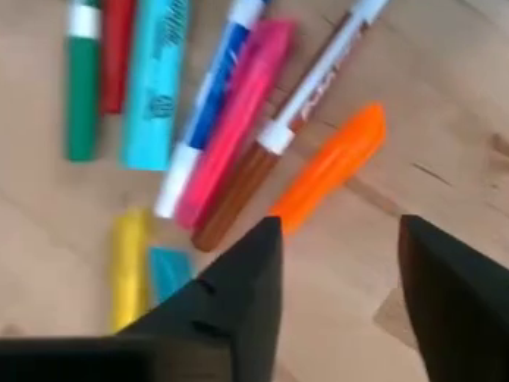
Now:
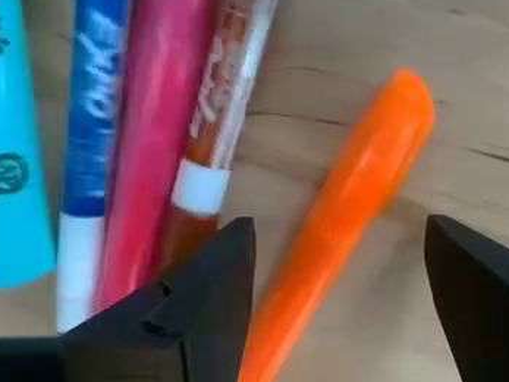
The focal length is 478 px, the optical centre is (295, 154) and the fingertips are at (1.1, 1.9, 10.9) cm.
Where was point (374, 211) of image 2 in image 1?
[339, 183]
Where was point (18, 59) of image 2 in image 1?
[183, 50]
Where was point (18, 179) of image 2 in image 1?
[166, 112]
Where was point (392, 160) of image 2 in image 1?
[355, 153]
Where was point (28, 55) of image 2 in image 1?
[188, 50]
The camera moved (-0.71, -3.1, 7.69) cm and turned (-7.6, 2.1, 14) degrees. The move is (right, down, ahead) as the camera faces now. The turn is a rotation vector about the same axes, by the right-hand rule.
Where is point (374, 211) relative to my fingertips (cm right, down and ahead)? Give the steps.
Match in image 1: (339, 183)
Lens distortion: small
Corrected for the turn = (339, 183) rotated by (7.6, -2.1, -14) degrees = (320, 111)
Disparity in y = 111 − 211 = -100 px
Pixels from centre = 111 − 154 = -43 px
Depth = (focal length × move down − pixels from centre × move ahead) / disparity = (478 × (-3.1) − (-43) × 7.69) / (-100) = (-1481.8 − (-330.67)) / (-100) = -1151.13 / (-100) = 11.5 cm
Right of the camera = (x − centre x) × depth / focal length = (374 − 295) × 11.5 / 478 = 1.9 cm
Down from the camera = (y − centre y) × depth / focal length = (211 − 154) × 11.5 / 478 = 1.4 cm
Offset = (right, down, depth) − fingertips = (1.9, 1.4, 11.5) − (1.1, 1.9, 10.9) = (0.8, -0.5, 0.6) cm
Is that point where the fingertips would close? maybe
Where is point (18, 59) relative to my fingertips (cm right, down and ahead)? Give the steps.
Match in image 1: (183, 50)
Lens distortion: small
Corrected for the turn = (183, 50) rotated by (7.6, -2.1, -14) degrees = (129, 15)
Disparity in x = 129 − 18 = 111 px
Pixels from centre = 129 − 295 = -166 px
Depth = (focal length × move right − pixels from centre × move ahead) / disparity = (478 × (-0.71) − (-166) × 7.69) / 111 = (-339.38 − (-1276.54)) / 111 = 937.16 / 111 = 8.4 cm
Right of the camera = (x − centre x) × depth / focal length = (18 − 295) × 8.4 / 478 = -4.9 cm
Down from the camera = (y − centre y) × depth / focal length = (59 − 154) × 8.4 / 478 = -1.7 cm
Offset = (right, down, depth) − fingertips = (-4.9, -1.7, 8.4) − (1.1, 1.9, 10.9) = (-6.0, -3.6, -2.5) cm
Is that point where the fingertips would close? no
